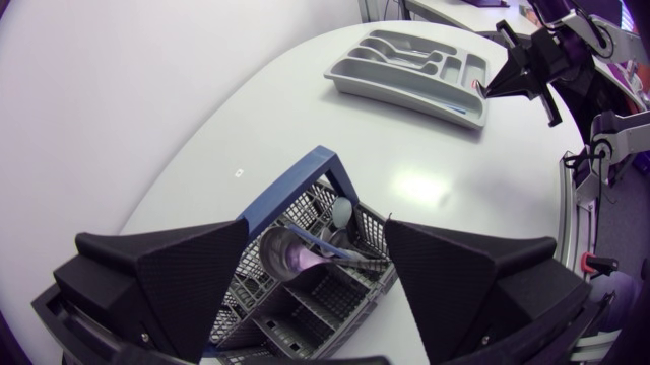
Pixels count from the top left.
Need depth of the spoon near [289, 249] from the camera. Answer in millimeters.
161

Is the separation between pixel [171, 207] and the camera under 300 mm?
Nope.

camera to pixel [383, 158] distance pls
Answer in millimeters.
390

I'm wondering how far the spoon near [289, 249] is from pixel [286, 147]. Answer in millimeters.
326

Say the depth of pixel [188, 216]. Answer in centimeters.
43.1

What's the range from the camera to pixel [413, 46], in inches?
21.7

